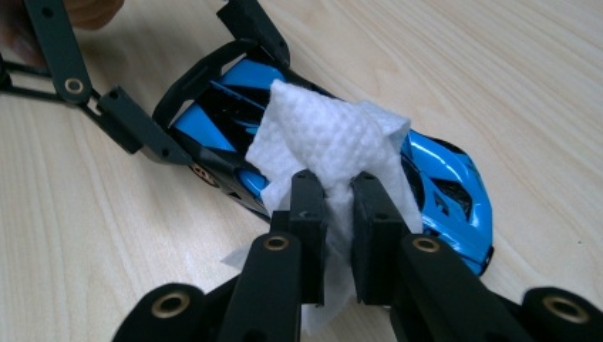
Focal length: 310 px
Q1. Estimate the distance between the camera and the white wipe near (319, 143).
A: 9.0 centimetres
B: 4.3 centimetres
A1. A

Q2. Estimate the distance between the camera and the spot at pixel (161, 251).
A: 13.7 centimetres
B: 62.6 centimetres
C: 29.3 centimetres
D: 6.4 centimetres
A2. A

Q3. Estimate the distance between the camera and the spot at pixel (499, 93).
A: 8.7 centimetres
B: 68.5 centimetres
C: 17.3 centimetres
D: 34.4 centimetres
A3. C

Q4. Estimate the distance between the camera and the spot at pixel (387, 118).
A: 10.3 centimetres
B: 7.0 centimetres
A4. A

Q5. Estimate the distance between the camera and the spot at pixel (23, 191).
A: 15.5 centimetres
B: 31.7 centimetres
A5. A

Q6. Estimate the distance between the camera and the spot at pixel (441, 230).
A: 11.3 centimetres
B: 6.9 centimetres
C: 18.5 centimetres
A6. A

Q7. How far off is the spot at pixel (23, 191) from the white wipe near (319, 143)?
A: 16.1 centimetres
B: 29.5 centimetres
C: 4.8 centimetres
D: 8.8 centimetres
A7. A

